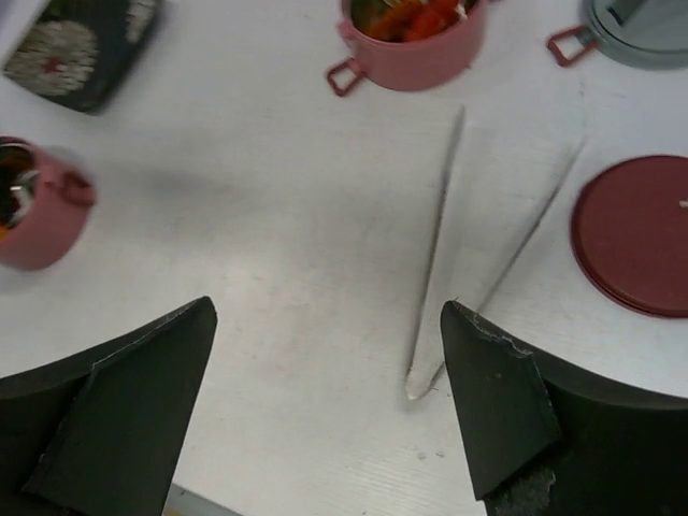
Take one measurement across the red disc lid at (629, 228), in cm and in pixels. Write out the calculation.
Actual size ≈ 12.8 cm
Edges: (629, 160), (629, 306)
Size in pixels = 306 − 160 = 146 px
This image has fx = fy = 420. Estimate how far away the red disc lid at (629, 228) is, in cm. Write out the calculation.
Distance from the camera = focal length × actual size / size in pixels = 420 × 12.8 / 146 = 36.8 cm
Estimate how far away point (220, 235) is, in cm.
45.2
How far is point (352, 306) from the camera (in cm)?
39.9
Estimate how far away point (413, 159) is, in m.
0.42
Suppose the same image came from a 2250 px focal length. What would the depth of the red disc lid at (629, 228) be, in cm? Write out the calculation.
Distance from the camera = focal length × actual size / size in pixels = 2250 × 12.8 / 146 = 197.3 cm
